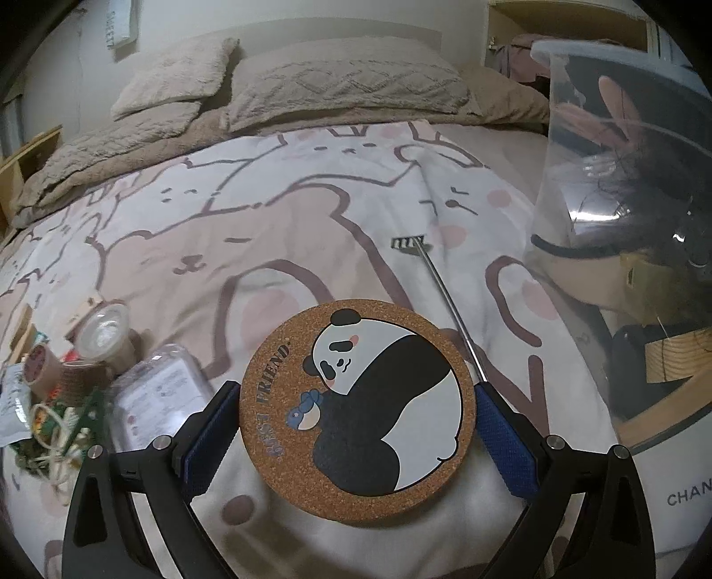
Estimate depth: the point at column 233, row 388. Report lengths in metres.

0.101m

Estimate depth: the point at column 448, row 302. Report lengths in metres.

0.175m

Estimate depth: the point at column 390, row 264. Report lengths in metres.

0.206m

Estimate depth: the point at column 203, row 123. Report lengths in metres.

0.505m

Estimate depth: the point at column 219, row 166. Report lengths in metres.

0.383m

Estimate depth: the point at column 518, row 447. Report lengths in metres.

0.067m

